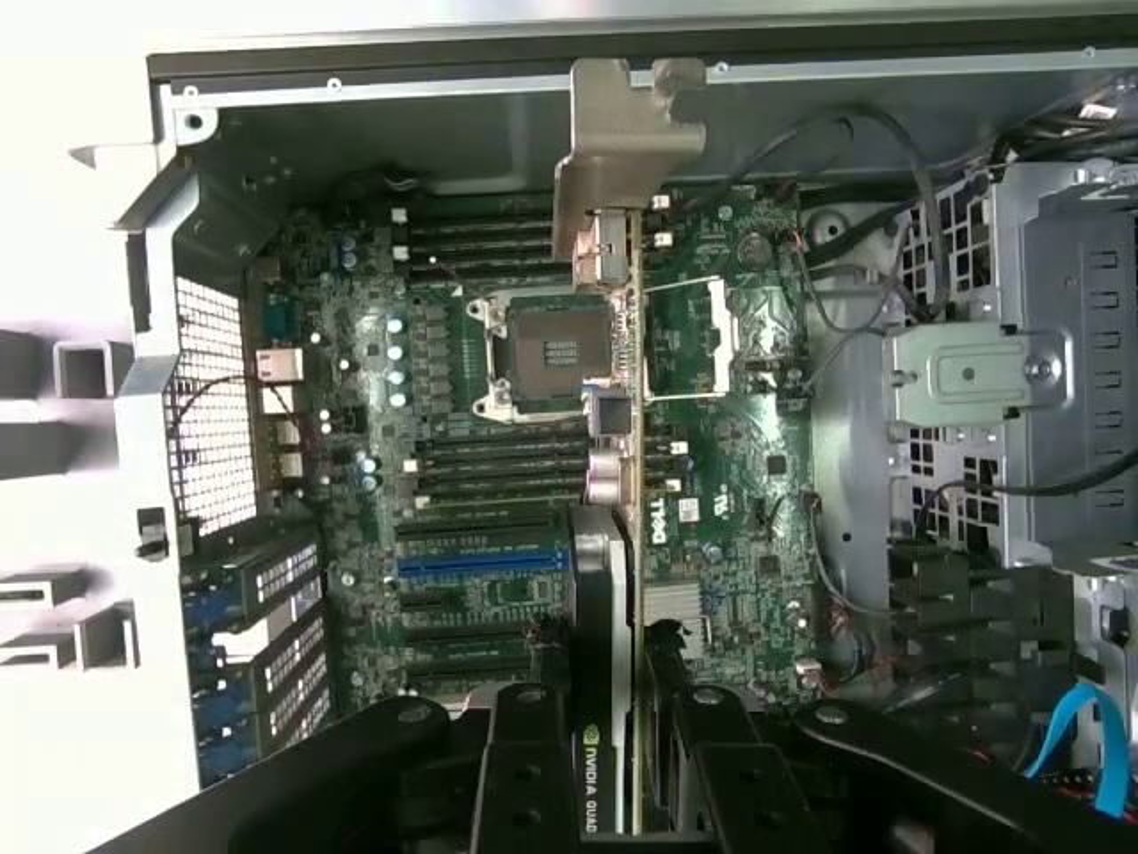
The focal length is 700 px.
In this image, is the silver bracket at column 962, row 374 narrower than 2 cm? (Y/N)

N

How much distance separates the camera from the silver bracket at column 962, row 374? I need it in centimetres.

33.2 cm

